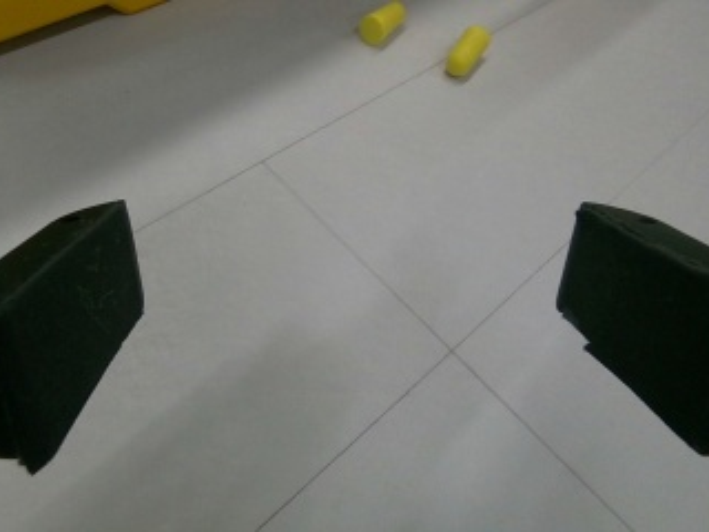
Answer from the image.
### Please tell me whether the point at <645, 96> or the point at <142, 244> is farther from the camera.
point at <645, 96>

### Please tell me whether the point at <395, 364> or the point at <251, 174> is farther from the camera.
point at <251, 174>

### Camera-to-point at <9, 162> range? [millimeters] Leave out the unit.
156

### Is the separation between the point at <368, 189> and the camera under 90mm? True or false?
False

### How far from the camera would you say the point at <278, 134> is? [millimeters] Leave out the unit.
180

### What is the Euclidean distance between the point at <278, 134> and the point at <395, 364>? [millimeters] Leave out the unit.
97

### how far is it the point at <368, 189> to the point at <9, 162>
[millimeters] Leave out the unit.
125

